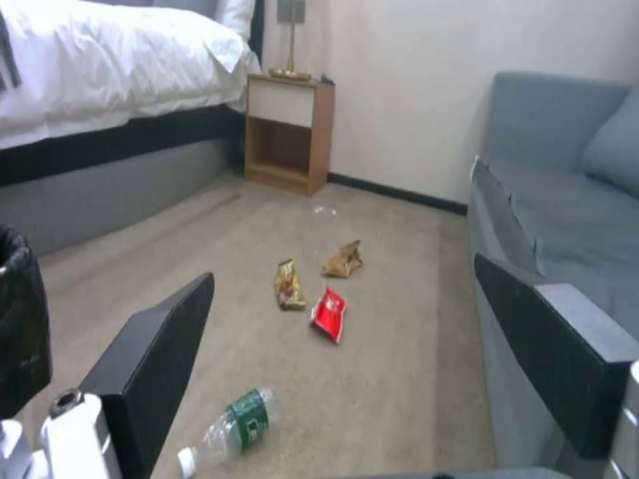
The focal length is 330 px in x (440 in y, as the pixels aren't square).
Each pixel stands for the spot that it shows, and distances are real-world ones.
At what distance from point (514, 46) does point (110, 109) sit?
1.763 meters

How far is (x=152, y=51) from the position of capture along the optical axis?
3.863 feet

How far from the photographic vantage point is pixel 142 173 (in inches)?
49.49

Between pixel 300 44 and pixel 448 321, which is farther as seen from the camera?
pixel 300 44

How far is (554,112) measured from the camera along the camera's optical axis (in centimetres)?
144.8

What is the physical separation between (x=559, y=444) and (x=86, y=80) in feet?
4.070

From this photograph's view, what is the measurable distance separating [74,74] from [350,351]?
96.3cm

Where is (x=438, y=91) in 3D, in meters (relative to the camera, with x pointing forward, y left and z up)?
(1.748, -0.640, 0.581)

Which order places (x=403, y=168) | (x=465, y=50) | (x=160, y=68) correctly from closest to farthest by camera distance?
(x=160, y=68), (x=465, y=50), (x=403, y=168)

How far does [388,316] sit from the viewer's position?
37.92 inches

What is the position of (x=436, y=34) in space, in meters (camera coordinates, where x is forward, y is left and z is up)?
(1.694, -0.608, 0.785)

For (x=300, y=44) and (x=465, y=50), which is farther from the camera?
(x=300, y=44)

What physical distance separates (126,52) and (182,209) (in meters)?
0.512

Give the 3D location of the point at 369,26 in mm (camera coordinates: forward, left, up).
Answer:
(1793, -276, 862)

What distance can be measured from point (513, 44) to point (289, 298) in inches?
58.26

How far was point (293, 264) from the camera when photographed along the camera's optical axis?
3.567ft

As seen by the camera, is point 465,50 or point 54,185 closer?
point 54,185

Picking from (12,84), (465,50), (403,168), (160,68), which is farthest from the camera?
(403,168)

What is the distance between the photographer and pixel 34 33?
0.824 metres

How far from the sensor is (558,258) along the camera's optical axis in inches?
20.38

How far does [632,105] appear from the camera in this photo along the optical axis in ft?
3.997

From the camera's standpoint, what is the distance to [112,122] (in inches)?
42.30

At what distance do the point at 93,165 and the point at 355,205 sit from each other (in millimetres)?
1174
